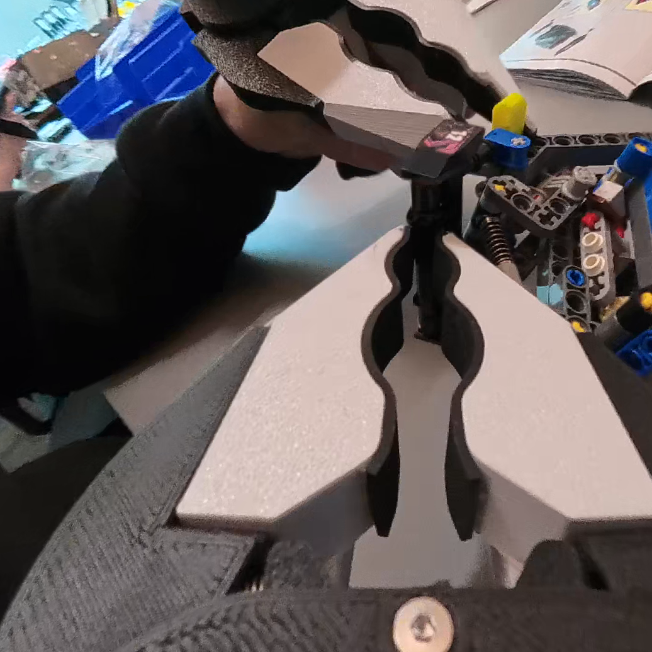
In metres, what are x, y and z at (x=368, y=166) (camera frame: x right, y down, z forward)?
(0.021, -0.074, 0.225)

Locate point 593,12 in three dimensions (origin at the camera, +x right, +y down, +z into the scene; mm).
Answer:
(164, -194, 267)

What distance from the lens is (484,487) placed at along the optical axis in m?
0.07

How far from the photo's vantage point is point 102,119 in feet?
3.07

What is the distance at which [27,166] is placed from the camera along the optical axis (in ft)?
2.90

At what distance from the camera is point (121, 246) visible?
13.50 inches

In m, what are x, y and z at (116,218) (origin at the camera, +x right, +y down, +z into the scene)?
(-0.122, -0.070, 0.337)

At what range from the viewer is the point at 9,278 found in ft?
1.19

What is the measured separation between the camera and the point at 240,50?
0.627 ft

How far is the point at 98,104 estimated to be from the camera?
1019 mm

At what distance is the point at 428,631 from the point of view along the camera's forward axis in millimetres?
55

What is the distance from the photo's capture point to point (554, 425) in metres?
0.07
